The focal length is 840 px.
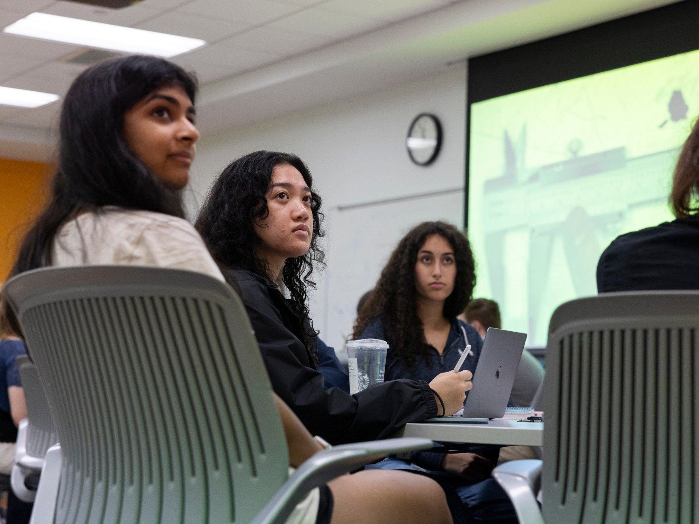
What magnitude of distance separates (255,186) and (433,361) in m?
1.21

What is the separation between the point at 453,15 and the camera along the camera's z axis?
5.65 metres

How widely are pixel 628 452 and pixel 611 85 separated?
474 centimetres

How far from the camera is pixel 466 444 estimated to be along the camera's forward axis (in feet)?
7.17

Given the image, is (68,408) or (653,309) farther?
(68,408)

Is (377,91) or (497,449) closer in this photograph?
(497,449)

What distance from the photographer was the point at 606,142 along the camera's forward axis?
5.50 m

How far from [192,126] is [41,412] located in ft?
5.02

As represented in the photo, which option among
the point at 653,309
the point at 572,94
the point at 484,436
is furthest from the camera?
the point at 572,94

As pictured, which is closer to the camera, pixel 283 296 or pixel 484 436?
pixel 484 436

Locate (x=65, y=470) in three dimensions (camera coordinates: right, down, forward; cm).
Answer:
(-47, 34, 138)

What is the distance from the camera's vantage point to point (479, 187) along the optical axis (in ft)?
20.6

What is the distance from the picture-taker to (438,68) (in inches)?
256

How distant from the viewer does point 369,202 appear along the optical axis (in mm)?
7176

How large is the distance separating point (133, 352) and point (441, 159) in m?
5.60

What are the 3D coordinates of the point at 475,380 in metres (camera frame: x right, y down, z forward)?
(0.28, 0.26, 1.86)

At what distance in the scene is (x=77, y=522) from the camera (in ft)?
4.24

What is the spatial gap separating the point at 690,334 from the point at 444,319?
2.22m

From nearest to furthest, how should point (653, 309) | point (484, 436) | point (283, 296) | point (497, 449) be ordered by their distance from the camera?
point (653, 309) < point (484, 436) < point (283, 296) < point (497, 449)

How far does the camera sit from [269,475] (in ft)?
3.75

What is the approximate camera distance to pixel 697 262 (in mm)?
1415

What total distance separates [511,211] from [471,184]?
0.43m

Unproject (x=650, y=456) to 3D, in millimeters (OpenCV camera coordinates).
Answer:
(411, 266, 1141)
